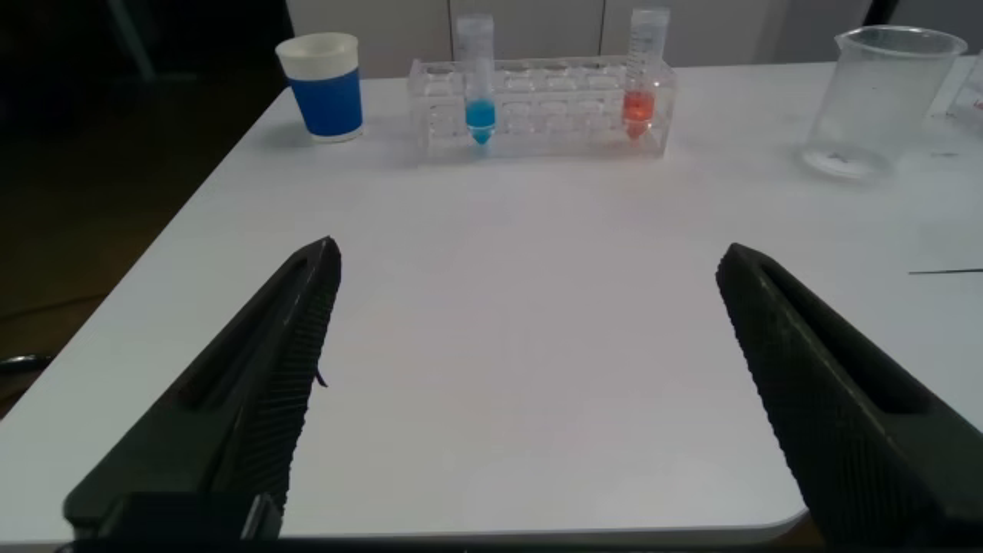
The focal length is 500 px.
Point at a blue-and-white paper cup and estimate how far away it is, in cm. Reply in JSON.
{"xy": [318, 74], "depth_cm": 46.5}
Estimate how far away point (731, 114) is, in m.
0.532
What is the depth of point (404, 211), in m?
0.416
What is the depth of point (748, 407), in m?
0.261
